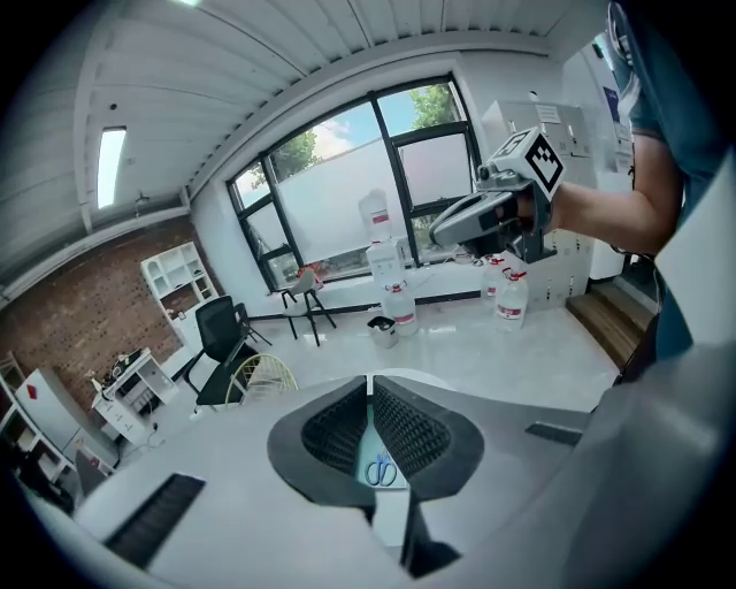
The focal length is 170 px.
The range from the camera to the spot at pixel column 332, row 257 is 2.9 metres.
By my estimate, the spot at pixel column 419, row 313 is 2.2 metres from the camera.
The camera depth at the spot at pixel column 422, row 146 is 1.8 metres.
The spot at pixel column 299, row 300 is at a depth of 2.4 metres.
The spot at pixel column 232, row 226 has a depth from the camera of 2.8 metres.
